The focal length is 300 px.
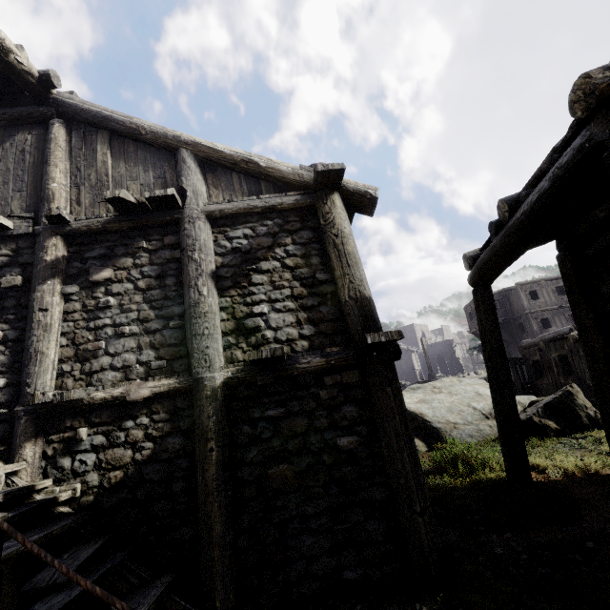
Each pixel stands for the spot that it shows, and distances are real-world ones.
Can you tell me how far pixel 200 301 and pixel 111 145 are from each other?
3.85m

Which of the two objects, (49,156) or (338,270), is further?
(49,156)

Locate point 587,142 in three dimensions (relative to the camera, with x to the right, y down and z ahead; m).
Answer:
(2.98, -1.71, 3.21)

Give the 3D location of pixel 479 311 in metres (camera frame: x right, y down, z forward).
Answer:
(4.03, 0.14, 7.03)

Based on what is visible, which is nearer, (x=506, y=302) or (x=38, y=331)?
(x=38, y=331)

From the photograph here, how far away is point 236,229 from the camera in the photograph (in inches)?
209

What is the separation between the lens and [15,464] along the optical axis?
12.6 ft

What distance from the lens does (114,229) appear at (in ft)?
16.9

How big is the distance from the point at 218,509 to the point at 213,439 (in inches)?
31.7

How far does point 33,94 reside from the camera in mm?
5680

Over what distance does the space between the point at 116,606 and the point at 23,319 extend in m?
4.49

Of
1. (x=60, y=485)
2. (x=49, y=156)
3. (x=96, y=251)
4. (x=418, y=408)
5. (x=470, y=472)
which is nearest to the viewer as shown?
(x=60, y=485)

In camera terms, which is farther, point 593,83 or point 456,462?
point 456,462

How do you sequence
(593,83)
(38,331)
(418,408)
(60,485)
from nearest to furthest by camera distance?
(593,83)
(60,485)
(38,331)
(418,408)

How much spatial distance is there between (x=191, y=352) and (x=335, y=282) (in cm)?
244

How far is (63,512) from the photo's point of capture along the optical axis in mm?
3773

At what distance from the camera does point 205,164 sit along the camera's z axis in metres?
5.77

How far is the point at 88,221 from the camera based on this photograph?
5.13m

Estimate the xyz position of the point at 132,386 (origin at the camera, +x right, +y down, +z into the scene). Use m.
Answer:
(-2.44, 1.15, 4.30)

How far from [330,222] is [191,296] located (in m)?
2.57

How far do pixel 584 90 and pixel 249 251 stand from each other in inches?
177

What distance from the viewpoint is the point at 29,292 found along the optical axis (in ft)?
15.9

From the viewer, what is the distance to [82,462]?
13.3 ft
